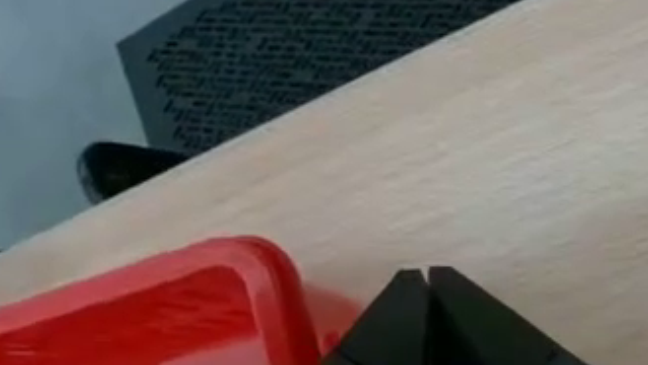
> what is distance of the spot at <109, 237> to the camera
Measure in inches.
7.2 in, roughly.
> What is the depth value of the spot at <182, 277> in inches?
4.6 in.
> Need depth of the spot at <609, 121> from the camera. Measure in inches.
5.1 in.
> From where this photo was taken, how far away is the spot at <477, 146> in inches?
That's 5.5 in.
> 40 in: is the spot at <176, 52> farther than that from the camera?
No.
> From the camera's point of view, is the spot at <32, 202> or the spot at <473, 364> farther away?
Looks like the spot at <32, 202>.
